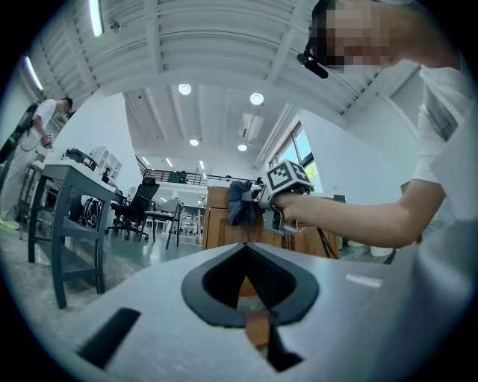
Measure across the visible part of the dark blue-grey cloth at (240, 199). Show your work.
Real size ~ 13.5 cm
Edges: (239, 182), (243, 224)
Size in the image = sqrt((243 - 239)**2 + (224 - 182)**2) = 42 px
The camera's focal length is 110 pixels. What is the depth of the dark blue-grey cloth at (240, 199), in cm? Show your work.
Distance = focal length * real size / size in the image = 110 * 13.5 / 42 = 35.4 cm
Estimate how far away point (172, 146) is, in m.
6.864
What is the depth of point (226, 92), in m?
4.175
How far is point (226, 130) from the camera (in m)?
6.240
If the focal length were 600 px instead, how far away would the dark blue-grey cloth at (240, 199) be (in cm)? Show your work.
Distance = focal length * real size / size in the image = 600 * 13.5 / 42 = 192.9 cm
